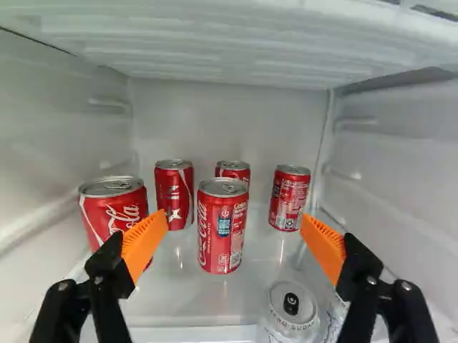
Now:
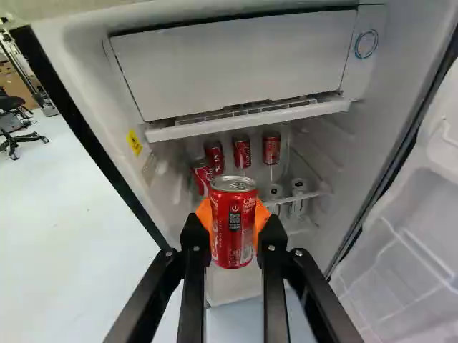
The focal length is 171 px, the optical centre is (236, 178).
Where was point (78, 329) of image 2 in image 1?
out of view
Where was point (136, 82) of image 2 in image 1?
out of view
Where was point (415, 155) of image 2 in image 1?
out of view
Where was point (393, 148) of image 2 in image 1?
out of view
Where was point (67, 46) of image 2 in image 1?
out of view
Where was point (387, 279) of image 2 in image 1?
out of view
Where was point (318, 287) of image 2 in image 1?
on the gripper
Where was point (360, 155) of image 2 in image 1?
out of view
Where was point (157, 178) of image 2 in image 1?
out of view
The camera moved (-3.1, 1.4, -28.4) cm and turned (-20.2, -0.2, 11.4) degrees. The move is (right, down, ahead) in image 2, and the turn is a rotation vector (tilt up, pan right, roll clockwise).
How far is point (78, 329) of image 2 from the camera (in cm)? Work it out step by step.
In image 1: out of view, so can't triangulate
Estimated depth ~ 55.3 cm
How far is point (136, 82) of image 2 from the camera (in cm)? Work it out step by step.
In image 1: out of view, so can't triangulate
Estimated depth ~ 23.1 cm
